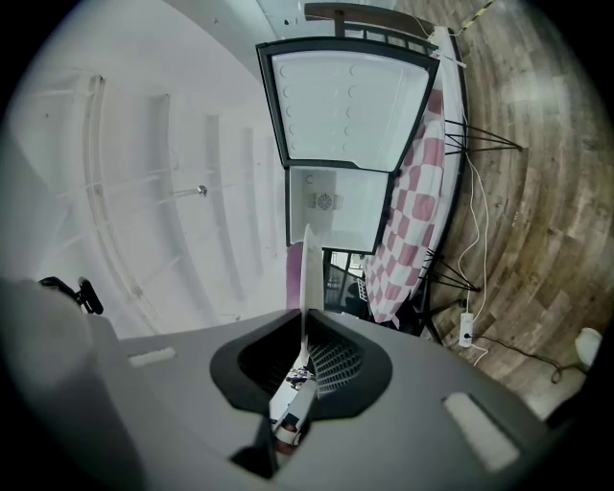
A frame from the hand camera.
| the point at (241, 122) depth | 2.839 m. |
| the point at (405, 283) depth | 0.522 m. |
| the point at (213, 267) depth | 3.099 m. |
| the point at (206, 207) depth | 2.716 m. |
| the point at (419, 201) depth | 0.404 m. |
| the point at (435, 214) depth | 0.393 m. |
